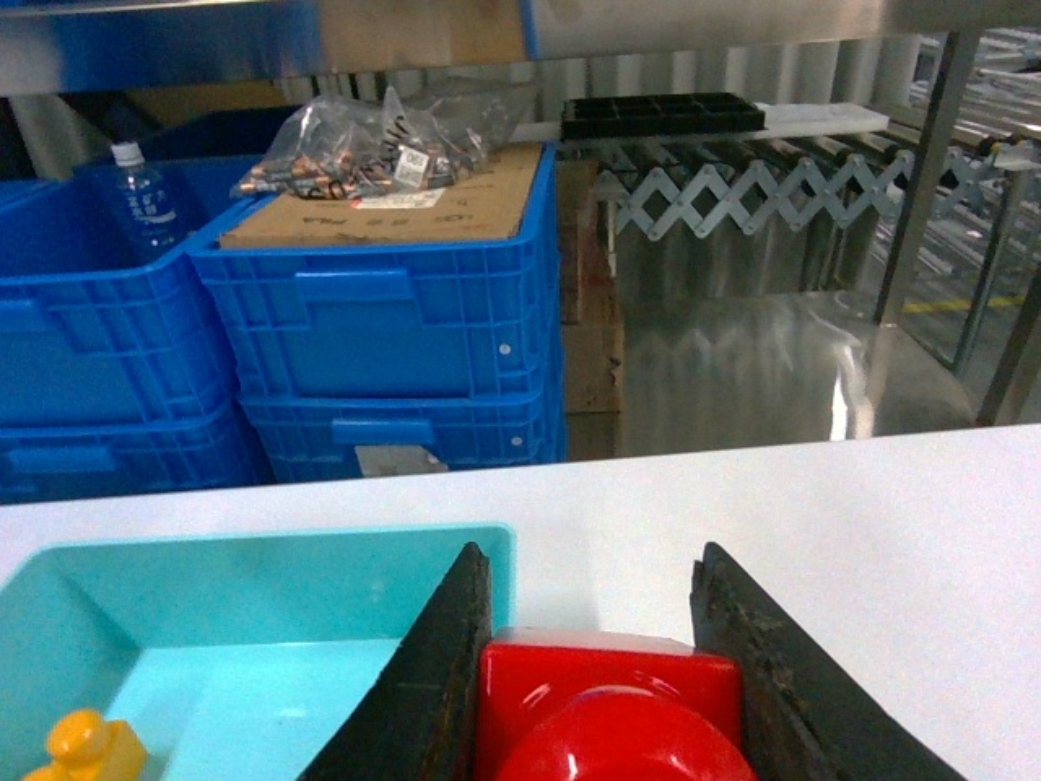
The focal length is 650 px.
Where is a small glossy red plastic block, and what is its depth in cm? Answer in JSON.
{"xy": [602, 706], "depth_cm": 6.7}
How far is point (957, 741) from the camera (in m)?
0.385
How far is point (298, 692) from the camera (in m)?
0.430
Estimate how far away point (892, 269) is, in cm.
126.9
